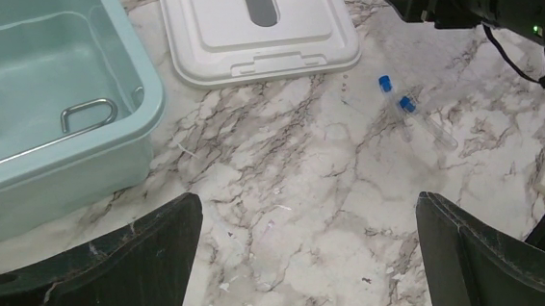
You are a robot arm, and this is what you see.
Operator: In top-left-origin pixel coordinates, would checking whether the y of the white lid is below the y of the blue cap near (x=404, y=103) numerically return true?
A. no B. yes
Robot: B. yes
Operator: Which direction, left or right, in the camera's frame, would you tell someone to slide the gripper so it sits level with the white lid side to side?
A. right B. left
Robot: B. left
Operator: Nudging the white lid sideways with fingers on its left side in the camera's view: toward the gripper or away from the gripper?
A. away from the gripper B. toward the gripper
Robot: B. toward the gripper
